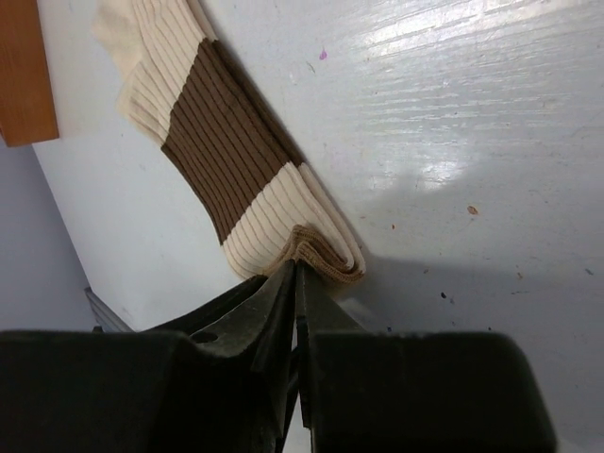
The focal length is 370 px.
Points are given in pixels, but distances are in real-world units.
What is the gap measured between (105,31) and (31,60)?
0.188 meters

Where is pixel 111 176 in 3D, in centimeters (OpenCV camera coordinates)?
(-17.4, -4.2, 32.3)

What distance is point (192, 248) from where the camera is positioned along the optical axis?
0.820 ft

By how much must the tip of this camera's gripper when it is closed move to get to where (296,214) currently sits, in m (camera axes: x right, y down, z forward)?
(0.000, -0.022, 0.000)

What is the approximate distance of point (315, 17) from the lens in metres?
0.115

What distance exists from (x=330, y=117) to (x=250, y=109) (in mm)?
40

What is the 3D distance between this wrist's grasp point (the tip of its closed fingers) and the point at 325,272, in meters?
0.014

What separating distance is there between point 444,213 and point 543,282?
3.0 centimetres

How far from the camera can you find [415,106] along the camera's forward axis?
10.2 cm

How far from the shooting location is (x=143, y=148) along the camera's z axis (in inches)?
9.83

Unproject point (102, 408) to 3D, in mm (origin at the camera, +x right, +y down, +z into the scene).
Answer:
(-17, 15, 30)

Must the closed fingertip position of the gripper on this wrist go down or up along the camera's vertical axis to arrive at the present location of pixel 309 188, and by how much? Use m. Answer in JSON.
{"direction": "up", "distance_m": 0.032}

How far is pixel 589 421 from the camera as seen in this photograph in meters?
0.099

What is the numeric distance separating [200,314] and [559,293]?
122 mm

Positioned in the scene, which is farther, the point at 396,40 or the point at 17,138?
the point at 17,138

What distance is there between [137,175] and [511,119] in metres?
0.260

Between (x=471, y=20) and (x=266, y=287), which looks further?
(x=266, y=287)

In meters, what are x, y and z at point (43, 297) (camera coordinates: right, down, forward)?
(-0.462, 0.127, 0.637)

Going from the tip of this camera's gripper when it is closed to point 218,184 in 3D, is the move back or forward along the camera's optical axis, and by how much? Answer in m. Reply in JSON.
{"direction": "forward", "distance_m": 0.035}

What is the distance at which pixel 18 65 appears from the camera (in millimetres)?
333

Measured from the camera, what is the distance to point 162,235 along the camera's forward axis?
28.2 cm

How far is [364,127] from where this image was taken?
0.117 metres

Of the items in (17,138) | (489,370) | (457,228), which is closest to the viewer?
(489,370)

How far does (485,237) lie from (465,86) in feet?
0.132

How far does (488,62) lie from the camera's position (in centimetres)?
8.6

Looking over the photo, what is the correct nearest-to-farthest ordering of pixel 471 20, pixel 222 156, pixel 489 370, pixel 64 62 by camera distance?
pixel 489 370 < pixel 471 20 < pixel 222 156 < pixel 64 62
